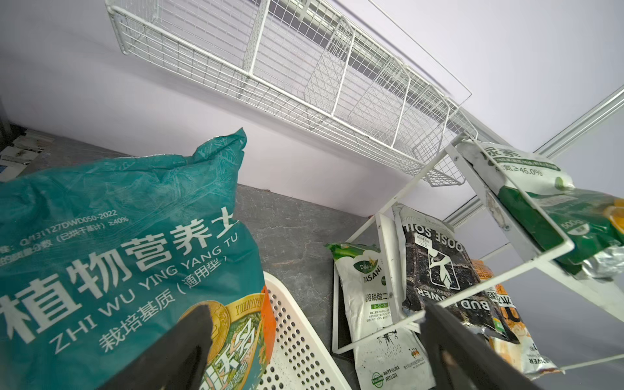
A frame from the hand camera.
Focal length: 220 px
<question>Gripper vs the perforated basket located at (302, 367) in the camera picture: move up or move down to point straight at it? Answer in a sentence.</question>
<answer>The answer is down.</answer>
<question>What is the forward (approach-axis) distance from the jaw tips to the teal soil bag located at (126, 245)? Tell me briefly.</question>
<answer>7 centimetres forward.</answer>
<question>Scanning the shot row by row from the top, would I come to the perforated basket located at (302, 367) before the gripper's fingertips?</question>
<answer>No.</answer>
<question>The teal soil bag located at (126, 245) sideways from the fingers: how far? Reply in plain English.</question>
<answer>Roughly 15 centimetres to the left for the teal soil bag located at (126, 245).</answer>
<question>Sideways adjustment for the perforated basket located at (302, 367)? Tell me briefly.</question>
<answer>Estimate: 2 centimetres to the left.</answer>
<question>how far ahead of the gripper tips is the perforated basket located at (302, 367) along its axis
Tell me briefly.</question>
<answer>Approximately 11 centimetres.</answer>
